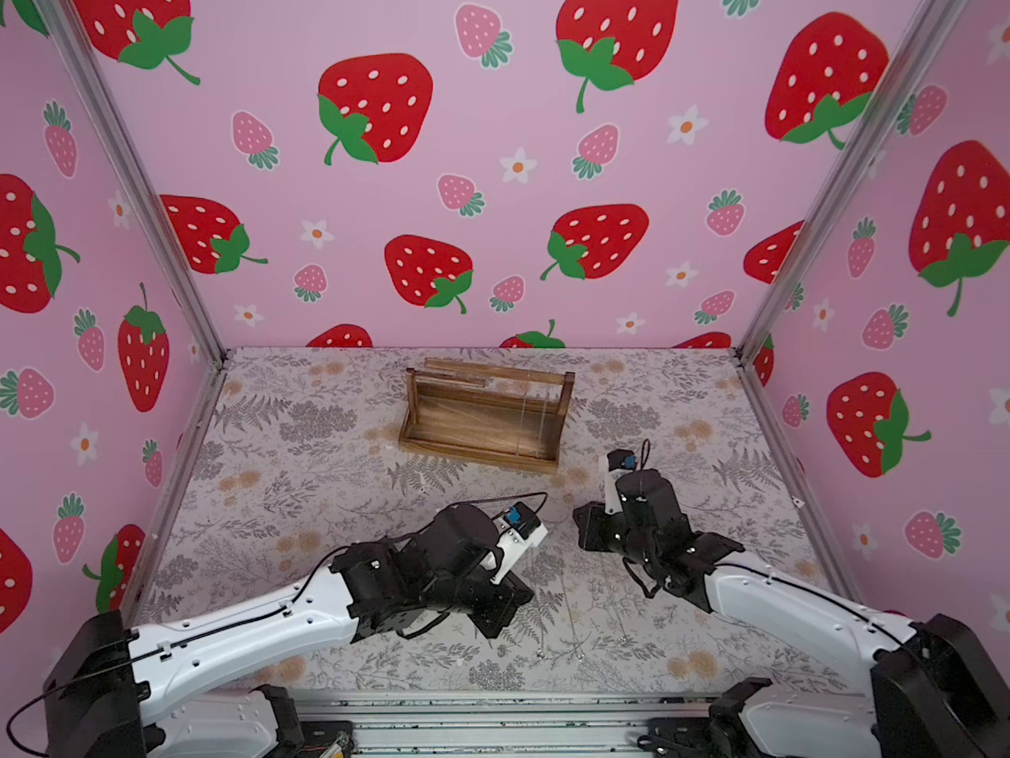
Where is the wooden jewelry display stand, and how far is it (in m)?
(457, 408), 1.134 m
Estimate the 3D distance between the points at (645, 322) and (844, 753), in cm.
87.7
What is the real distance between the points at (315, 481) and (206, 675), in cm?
59.7
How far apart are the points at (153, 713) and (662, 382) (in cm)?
105.9
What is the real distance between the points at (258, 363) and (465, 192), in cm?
58.2
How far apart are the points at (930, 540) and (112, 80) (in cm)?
137.0
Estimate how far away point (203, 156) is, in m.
0.930
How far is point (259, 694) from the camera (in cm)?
65.2
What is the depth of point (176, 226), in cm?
102.7
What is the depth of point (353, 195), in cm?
99.0
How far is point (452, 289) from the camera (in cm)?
115.2
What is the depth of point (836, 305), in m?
1.026
